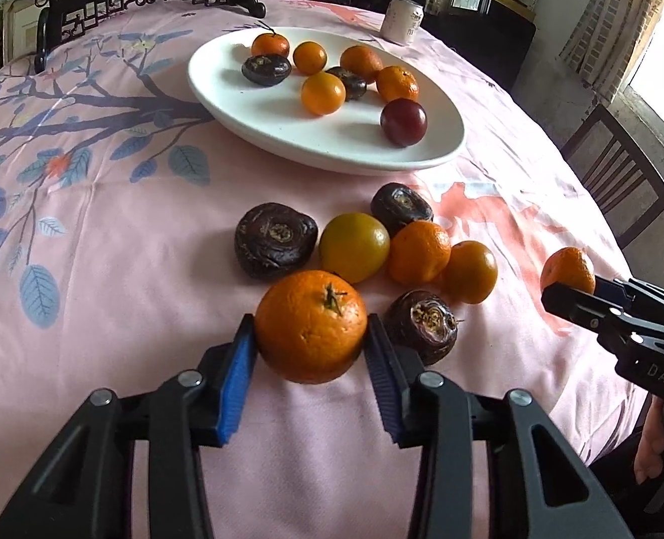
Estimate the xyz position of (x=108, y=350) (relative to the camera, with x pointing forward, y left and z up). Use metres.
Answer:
(0.113, 0.103, -0.041)

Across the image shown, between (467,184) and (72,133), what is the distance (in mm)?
343

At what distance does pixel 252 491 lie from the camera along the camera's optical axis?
10.2cm

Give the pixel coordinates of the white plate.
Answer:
(260, 125)

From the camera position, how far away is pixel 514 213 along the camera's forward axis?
242 mm

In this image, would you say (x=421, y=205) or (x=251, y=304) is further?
(x=421, y=205)

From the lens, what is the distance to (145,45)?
0.829 feet

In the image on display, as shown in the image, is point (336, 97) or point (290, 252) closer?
point (290, 252)

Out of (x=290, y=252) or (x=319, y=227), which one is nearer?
(x=290, y=252)

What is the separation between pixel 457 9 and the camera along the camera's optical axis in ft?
5.55

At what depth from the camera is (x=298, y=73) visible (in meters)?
0.26

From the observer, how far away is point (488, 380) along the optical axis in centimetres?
15.7

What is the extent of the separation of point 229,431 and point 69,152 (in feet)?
0.76

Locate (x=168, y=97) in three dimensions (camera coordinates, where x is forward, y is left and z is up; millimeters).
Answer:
(209, 140, 147)

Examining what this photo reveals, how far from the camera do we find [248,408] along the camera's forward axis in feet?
0.40

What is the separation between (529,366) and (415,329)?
103mm

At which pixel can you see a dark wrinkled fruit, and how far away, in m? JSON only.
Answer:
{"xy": [421, 333], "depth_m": 0.141}

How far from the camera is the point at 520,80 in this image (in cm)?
116.0

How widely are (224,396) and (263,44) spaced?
0.993ft
